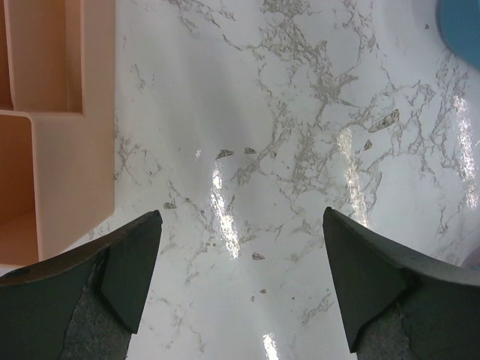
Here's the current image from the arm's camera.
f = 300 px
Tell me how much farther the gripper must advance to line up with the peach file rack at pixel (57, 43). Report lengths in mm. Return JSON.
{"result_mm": 116}
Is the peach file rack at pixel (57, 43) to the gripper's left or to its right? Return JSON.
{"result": "left"}
